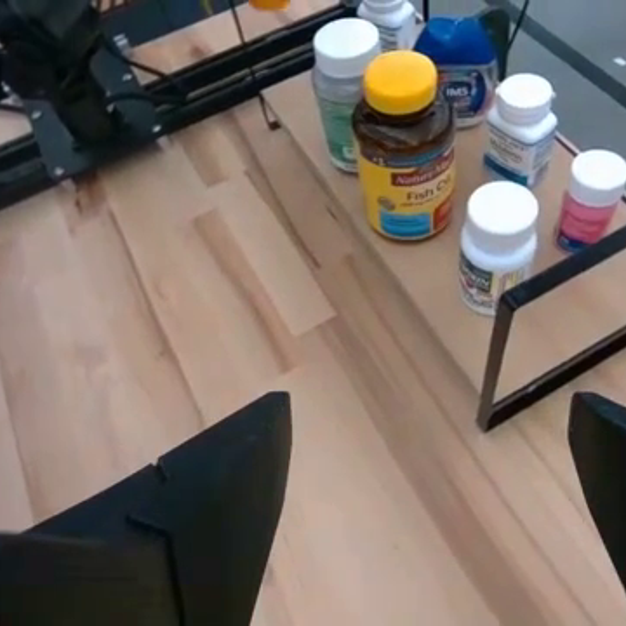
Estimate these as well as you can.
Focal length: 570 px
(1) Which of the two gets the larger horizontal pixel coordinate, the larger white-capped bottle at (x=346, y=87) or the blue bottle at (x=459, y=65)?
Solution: the blue bottle
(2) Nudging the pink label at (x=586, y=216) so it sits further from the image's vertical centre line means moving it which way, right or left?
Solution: right
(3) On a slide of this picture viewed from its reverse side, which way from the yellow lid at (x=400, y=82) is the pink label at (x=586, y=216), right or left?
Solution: left
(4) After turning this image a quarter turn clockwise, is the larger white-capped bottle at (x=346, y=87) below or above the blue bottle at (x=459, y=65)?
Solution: above
